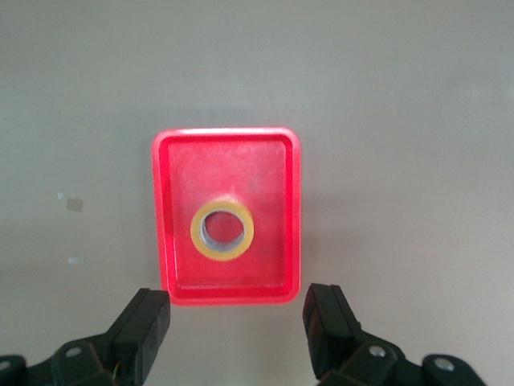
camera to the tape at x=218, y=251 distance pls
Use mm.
584 millimeters
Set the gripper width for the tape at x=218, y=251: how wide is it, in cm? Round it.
12 centimeters
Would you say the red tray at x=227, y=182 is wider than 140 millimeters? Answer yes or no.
yes
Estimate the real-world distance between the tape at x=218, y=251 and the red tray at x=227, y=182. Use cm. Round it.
13 centimeters
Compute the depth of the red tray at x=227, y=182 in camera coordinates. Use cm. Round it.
59 centimeters
